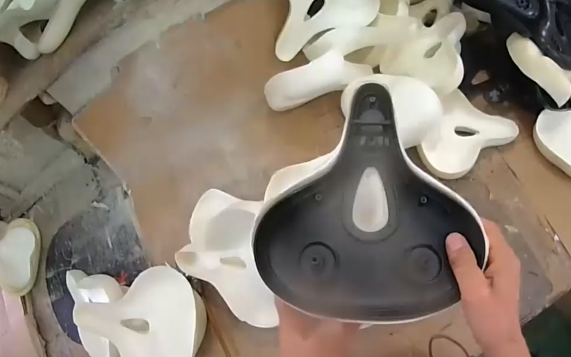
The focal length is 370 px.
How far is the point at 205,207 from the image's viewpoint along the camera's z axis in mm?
752

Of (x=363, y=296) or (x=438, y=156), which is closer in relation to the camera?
(x=363, y=296)

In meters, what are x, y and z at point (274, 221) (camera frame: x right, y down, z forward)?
(-0.010, 0.040, 0.353)

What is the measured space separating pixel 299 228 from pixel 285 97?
407 mm

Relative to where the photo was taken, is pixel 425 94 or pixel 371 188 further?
pixel 425 94

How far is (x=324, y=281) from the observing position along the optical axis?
0.337 m

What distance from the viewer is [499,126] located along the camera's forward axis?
2.437ft

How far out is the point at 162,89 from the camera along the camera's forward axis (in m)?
0.795

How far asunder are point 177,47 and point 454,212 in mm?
673

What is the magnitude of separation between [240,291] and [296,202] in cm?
34.1

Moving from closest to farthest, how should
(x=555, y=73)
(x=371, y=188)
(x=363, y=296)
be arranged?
(x=363, y=296), (x=371, y=188), (x=555, y=73)

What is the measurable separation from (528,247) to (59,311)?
1.175 metres

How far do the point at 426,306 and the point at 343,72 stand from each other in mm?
529

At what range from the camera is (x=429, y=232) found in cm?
33.4

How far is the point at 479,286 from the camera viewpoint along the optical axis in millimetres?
285

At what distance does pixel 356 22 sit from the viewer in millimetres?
741

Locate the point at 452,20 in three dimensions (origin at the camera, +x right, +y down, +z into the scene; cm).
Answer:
(38.5, -40.5, 78.6)

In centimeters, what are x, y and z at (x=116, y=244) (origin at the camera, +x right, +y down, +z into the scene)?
(-43.1, 14.7, 85.0)

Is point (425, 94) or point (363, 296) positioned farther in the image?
point (425, 94)

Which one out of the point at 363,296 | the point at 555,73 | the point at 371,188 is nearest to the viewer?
the point at 363,296

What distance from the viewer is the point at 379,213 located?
35.7 centimetres

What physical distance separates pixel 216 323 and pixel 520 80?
0.926m

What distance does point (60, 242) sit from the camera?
2.943 ft
